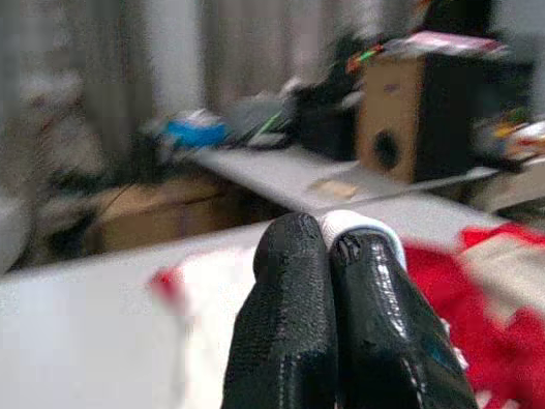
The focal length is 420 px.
**Range to the point at (x=335, y=184) in inches?**
41.8 inches

**For the point at (x=180, y=371) and the point at (x=198, y=270), whose distance to the camera is larger?**
the point at (x=198, y=270)

**What is the distance between the camera and the point at (x=185, y=262) in inches?**
24.9 inches

